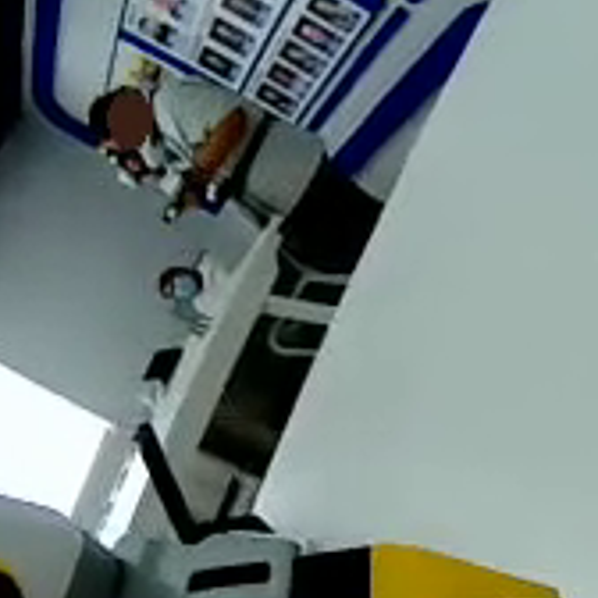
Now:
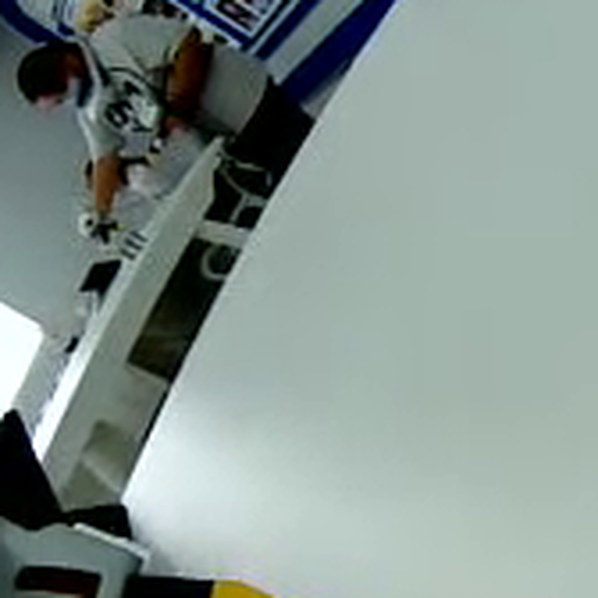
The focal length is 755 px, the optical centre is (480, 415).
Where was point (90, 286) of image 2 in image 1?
[153, 374]
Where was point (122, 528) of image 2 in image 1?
[270, 532]
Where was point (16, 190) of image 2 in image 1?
[66, 286]
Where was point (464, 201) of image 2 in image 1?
[589, 171]
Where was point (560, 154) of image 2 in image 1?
out of view
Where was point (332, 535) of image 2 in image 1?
[520, 427]
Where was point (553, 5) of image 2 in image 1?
out of view
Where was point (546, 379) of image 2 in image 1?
out of view
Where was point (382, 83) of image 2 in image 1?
[470, 117]
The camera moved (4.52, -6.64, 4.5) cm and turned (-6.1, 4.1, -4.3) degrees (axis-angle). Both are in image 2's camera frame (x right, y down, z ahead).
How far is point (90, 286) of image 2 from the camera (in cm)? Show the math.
Same point in image 1: (153, 374)
Lens distortion: too large to triangulate
Depth ~ 287.3 cm
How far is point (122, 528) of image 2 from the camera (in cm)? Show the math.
Same point in image 1: (270, 532)
Lens distortion: too large to triangulate
Depth ~ 49.2 cm
